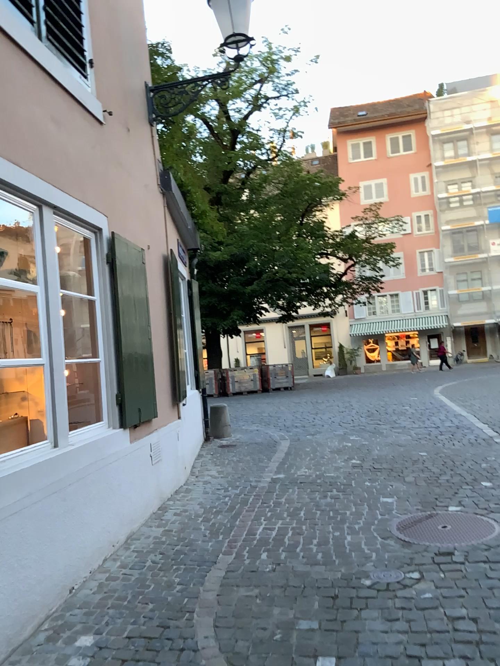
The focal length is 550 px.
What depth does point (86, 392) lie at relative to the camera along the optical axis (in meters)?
3.74

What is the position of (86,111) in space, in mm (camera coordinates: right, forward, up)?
(-1176, 3996, 1545)

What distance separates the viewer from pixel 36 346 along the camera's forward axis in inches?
132

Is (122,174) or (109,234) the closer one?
(109,234)

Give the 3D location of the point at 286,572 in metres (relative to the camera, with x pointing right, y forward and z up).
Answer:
(0.22, 3.25, -1.45)

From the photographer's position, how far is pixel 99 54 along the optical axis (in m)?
4.40

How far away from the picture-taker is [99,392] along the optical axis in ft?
12.9

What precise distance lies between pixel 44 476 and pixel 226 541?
1.45 metres

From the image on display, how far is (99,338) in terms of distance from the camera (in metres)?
4.00

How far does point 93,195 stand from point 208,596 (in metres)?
2.78

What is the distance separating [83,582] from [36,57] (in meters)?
3.11

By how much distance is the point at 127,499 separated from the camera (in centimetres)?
411

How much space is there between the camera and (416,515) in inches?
156

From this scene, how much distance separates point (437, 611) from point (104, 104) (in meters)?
4.11

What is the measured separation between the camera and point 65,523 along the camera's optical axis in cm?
312

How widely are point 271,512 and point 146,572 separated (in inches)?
50.3

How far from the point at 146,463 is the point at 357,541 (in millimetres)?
1828

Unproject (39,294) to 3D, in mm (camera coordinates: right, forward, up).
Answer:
(-1255, 3311, 190)

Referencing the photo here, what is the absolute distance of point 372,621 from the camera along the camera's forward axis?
2.62 m
